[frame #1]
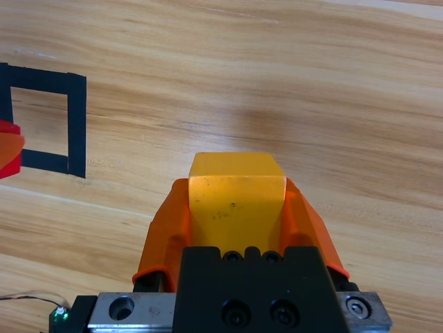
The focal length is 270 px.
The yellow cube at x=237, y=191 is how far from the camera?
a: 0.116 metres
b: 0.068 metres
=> a: 0.116 metres
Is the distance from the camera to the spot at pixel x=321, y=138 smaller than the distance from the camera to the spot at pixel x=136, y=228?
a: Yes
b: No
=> a: Yes
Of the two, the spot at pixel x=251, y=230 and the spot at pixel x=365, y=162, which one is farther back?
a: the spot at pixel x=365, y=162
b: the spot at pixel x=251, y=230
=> a: the spot at pixel x=365, y=162
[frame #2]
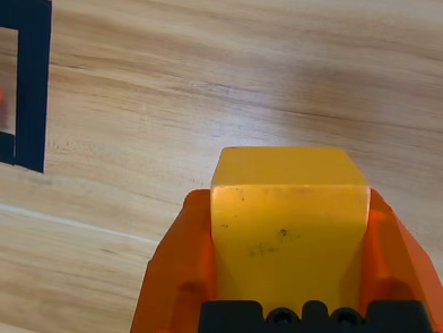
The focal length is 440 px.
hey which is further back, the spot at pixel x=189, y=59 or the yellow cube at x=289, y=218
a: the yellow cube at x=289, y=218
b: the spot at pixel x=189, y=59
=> b: the spot at pixel x=189, y=59
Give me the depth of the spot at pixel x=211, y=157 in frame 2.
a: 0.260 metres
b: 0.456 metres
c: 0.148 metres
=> a: 0.260 metres
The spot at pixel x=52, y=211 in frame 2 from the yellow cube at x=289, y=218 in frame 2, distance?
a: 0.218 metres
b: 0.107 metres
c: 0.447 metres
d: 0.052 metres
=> a: 0.218 metres
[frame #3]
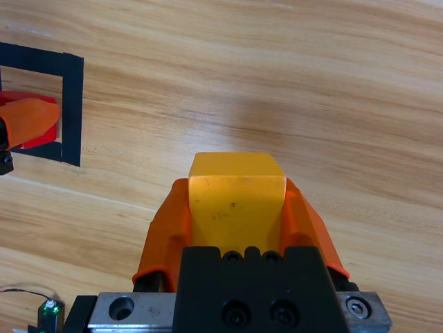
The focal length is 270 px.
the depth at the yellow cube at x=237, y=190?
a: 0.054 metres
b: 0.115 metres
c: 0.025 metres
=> b: 0.115 metres
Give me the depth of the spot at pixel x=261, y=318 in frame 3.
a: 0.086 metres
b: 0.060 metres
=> b: 0.060 metres
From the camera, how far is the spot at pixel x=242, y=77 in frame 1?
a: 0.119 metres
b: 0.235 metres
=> b: 0.235 metres
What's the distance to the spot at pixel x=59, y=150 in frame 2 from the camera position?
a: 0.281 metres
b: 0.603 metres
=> a: 0.281 metres
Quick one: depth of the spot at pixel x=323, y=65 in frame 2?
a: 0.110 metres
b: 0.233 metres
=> b: 0.233 metres
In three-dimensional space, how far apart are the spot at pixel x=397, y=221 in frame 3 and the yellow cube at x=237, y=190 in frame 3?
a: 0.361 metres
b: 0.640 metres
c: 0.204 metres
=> c: 0.204 metres
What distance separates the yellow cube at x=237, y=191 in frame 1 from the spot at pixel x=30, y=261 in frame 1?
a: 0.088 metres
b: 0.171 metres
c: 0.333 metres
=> c: 0.333 metres
